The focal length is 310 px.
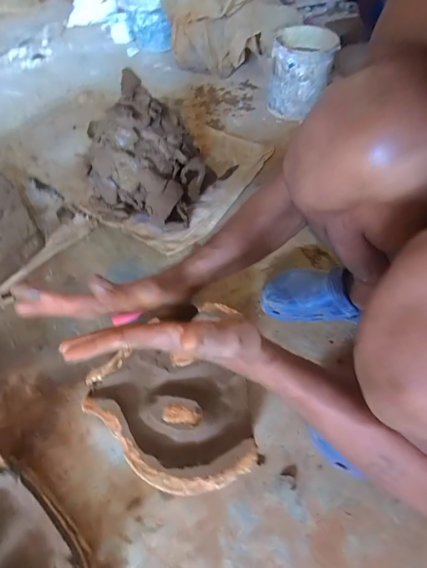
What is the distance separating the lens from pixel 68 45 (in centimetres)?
126.7

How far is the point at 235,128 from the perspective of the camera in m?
0.936

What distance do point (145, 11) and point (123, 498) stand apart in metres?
1.378

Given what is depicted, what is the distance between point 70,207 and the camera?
77.8cm

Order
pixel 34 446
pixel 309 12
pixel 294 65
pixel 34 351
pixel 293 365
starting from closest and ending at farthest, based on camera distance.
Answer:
pixel 293 365 → pixel 34 446 → pixel 34 351 → pixel 294 65 → pixel 309 12

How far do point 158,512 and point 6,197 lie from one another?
0.574m

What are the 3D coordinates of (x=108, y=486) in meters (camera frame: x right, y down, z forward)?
(-0.157, 0.304, 0.474)

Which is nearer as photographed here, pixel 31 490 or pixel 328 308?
pixel 31 490

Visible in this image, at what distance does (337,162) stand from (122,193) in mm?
614

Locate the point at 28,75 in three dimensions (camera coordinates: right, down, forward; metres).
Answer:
(-0.693, -0.782, 1.174)

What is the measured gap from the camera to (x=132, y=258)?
0.698 m

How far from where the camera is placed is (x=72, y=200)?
78.7cm

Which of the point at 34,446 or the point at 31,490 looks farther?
the point at 34,446

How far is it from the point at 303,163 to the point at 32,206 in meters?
0.722

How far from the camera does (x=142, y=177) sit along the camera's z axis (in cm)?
68.5

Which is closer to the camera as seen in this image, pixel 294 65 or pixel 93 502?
pixel 93 502

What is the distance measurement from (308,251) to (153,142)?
41.8 centimetres

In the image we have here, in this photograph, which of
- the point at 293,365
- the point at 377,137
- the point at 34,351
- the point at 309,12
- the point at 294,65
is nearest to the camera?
the point at 377,137

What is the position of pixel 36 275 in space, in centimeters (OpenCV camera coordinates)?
(-37.6, -1.9, 66.8)

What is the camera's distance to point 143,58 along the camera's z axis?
3.955 ft

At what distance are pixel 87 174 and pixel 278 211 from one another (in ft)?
1.823

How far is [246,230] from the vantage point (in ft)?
1.220

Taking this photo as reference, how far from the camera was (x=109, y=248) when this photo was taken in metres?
0.716
